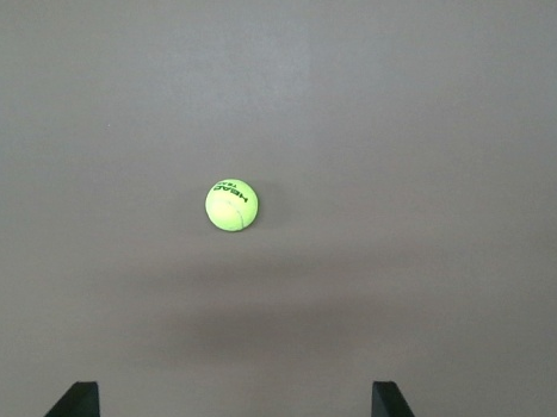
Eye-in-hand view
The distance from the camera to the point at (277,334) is 65.1 cm.
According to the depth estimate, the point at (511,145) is 62.1 cm from the camera.
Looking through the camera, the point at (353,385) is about 66.3 cm away.
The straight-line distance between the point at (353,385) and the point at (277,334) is 13.5 cm.
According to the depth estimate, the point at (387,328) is 65.2 cm from the camera.
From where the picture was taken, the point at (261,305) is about 64.5 cm away.
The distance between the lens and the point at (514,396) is 67.0 cm.
